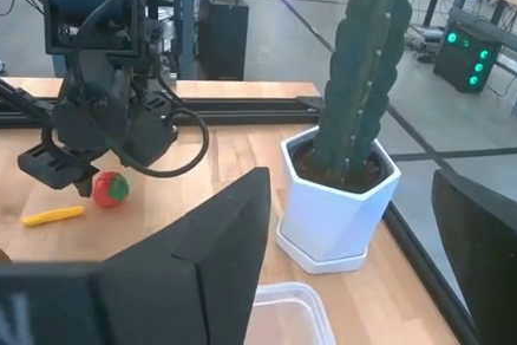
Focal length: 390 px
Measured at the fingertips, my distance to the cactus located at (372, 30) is 27.1 cm.
